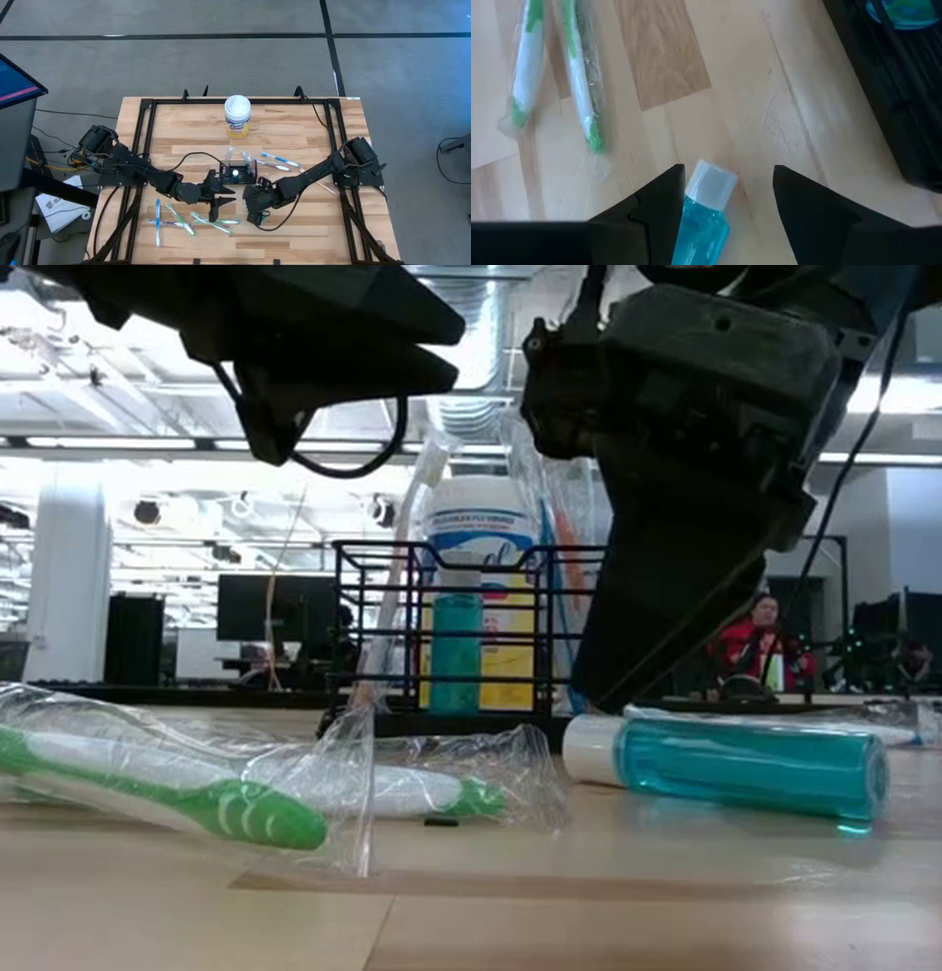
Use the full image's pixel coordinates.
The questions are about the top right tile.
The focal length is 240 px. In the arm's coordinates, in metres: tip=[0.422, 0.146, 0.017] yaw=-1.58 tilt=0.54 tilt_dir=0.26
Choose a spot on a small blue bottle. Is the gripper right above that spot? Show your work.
Small blue bottle: at (702, 210)
Spot straight below the gripper: (732, 173)
Gap right in the image: about -0.016 m
Gap up in the image: about -0.019 m
Image right, in the arm's axes = (cos(yaw), sin(yaw)) = (cos(-1.58), sin(-1.58)) = (-0.009, -1.000)
Image up, in the arm's axes = (-sin(yaw), cos(yaw)) = (1.000, -0.009)
Move = gap right * image right + gap up * image up = -0.016 * (-0.009, -1.000) + (-0.019) * (1.000, -0.009) = (-0.019, 0.016) m
Target = tip + move = (0.422, 0.146) + (-0.019, 0.016) = (0.403, 0.162) m
Length of the move = sqrt((-0.019)^2 + 0.016^2) = 0.025 m
Lined up (within 0.02 m)? 0.025 >= 0.02, so no
